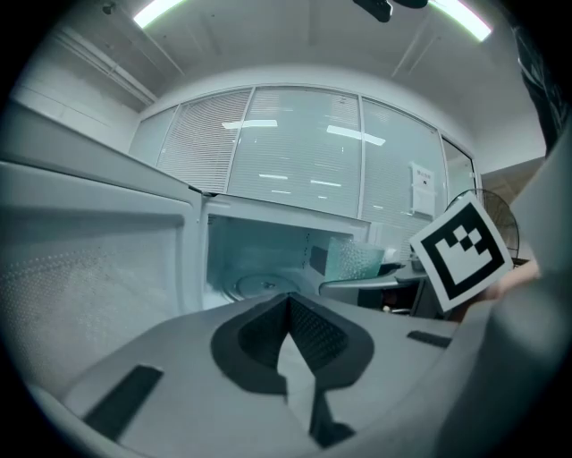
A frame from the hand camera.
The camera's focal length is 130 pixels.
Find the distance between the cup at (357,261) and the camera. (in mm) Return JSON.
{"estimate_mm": 144}

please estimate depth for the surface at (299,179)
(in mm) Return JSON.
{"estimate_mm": 950}

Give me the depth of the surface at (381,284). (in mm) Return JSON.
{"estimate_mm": 103}

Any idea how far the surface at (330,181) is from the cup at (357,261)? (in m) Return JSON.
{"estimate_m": 0.907}

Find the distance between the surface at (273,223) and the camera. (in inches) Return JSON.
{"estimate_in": 8.9}

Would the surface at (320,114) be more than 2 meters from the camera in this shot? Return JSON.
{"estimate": false}

